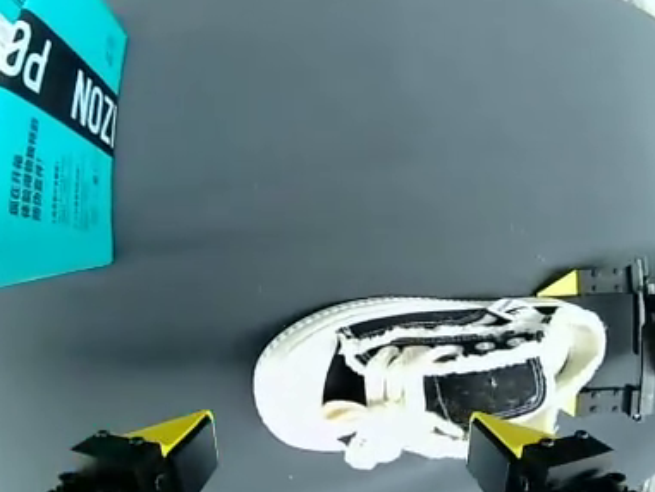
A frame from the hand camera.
1. Is the camera closer to the point at (x=179, y=0) than to the point at (x=532, y=477)? Return JSON.
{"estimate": false}
2. How much distance separates the camera from the point at (x=435, y=425), in cm? Return JSON.
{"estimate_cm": 17.5}
3. Distance of the point at (x=171, y=369) from the lens, in cm? Return JSON.
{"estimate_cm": 24.5}
4. Checking: how far is the point at (x=133, y=253) from my camera right now, in cm? Return JSON.
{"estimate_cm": 25.3}
5. I'm checking: the point at (x=341, y=172) further than 34 centimeters from the camera? Return JSON.
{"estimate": false}
